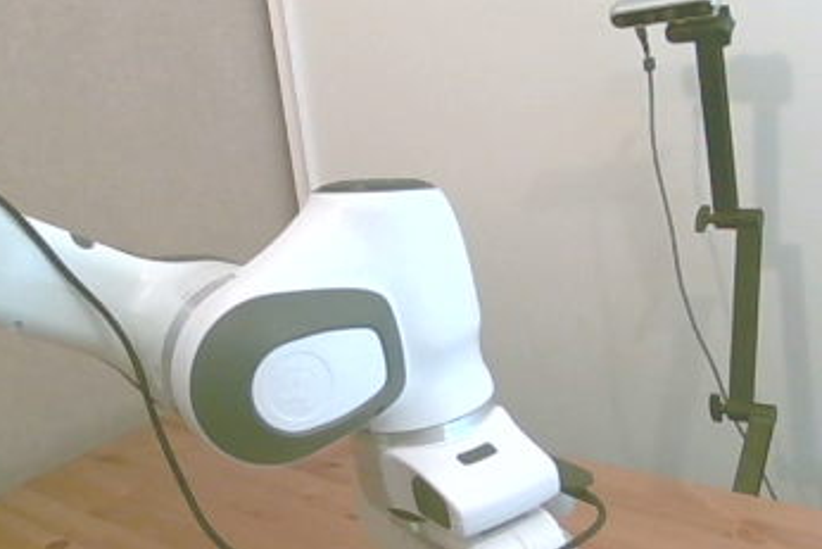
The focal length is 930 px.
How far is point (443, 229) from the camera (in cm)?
48.6
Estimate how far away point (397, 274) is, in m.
0.475
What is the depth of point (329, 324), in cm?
44.3
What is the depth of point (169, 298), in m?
0.511
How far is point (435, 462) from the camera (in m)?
0.488
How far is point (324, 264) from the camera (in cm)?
46.4
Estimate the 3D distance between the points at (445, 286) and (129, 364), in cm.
18.9
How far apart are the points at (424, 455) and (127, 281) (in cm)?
19.3
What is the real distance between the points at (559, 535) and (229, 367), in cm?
18.9
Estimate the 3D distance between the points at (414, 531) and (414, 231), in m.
0.193
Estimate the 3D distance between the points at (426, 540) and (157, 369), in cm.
18.6
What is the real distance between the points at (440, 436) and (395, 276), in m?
0.090
